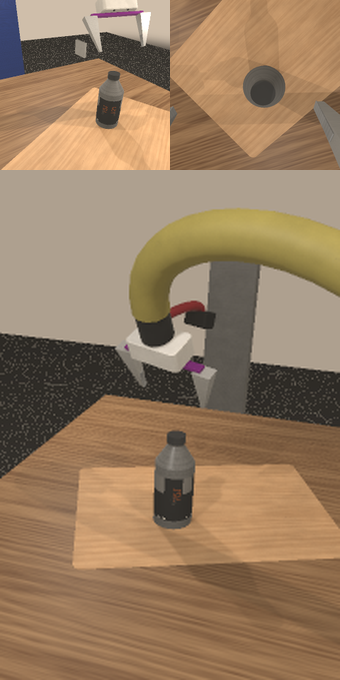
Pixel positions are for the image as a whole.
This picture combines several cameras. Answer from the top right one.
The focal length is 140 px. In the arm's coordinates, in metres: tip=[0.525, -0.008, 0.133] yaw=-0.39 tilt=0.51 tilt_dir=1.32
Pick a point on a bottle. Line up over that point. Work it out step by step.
Bottle: at (263, 87)
Spot straight below the gripper: (253, 92)
Gap right in the picture ≈ 0.013 m
Gap up in the picture ≈ 0.005 m
Picture right, in the arm's axes = (cos(yaw), sin(yaw)) = (cos(-0.39), sin(-0.39)) = (0.925, -0.380)
Picture up, in the arm's axes = (-sin(yaw), cos(yaw)) = (0.380, 0.925)
Move = gap right · picture right + gap up · picture up = 0.013 · (0.925, -0.380) + 0.005 · (0.380, 0.925) = (0.014, 0.000) m
New position = tip + move = (0.525, -0.008) + (0.014, 0.000) = (0.539, -0.008) m
Distance to move = √(0.014² + 0.000²) = 0.014 m
Lined up before the move (within 0.02 m)? 0.014 < 0.02, so yes
